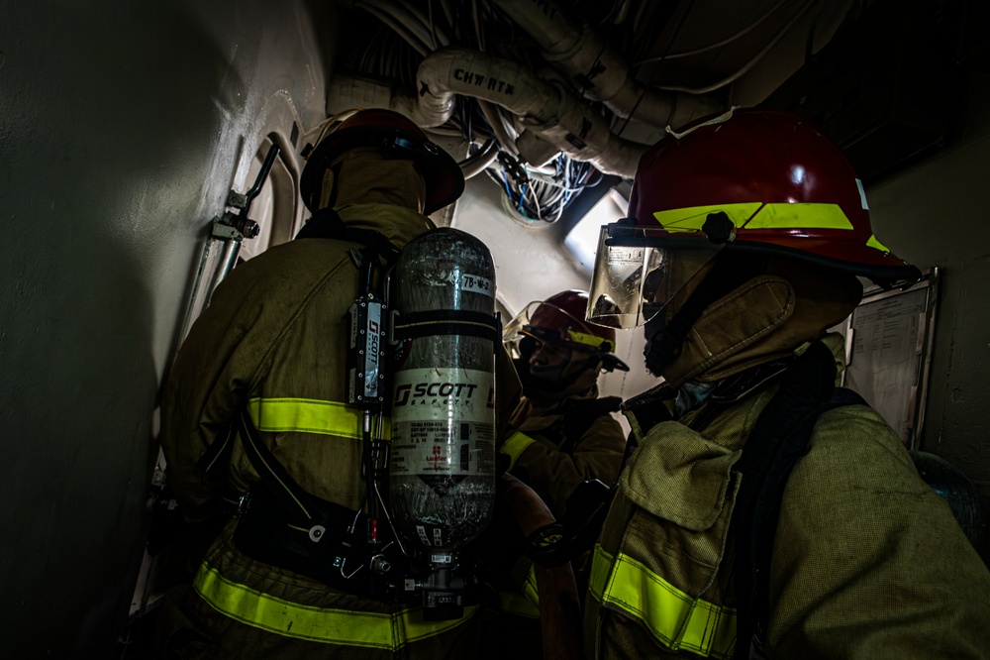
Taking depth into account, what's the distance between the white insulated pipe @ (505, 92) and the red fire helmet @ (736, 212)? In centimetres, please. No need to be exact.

93 centimeters

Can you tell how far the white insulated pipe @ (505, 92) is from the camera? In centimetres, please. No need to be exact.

154 centimeters

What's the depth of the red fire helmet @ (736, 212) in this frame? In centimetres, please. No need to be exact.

75 centimeters

